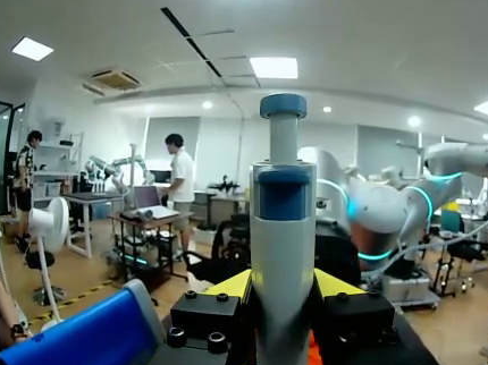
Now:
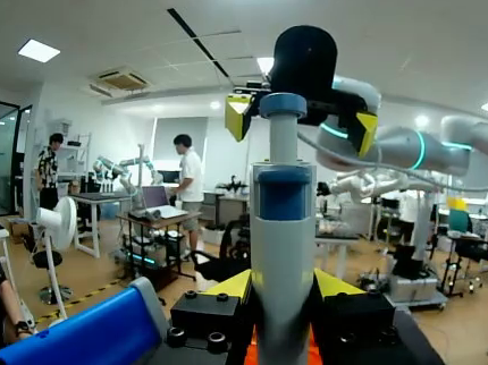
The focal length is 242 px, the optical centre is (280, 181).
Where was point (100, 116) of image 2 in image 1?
[92, 115]
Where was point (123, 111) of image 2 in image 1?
[115, 110]
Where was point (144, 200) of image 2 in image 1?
[136, 200]
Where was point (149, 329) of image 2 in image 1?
[143, 330]
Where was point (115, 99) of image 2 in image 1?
[107, 98]
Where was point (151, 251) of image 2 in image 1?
[143, 251]
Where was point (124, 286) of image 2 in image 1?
[117, 287]
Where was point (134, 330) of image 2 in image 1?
[129, 331]
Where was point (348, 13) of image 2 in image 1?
[342, 13]
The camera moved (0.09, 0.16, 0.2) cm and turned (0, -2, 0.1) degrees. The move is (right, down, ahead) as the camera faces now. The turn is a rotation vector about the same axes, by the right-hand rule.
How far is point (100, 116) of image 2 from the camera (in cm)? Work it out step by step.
Same point in image 1: (92, 115)
Lens distortion: too large to triangulate
Depth by eye ~ 402.1 cm
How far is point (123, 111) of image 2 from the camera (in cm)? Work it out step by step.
Same point in image 1: (115, 110)
Lens distortion: too large to triangulate
Depth by eye ~ 470.3 cm
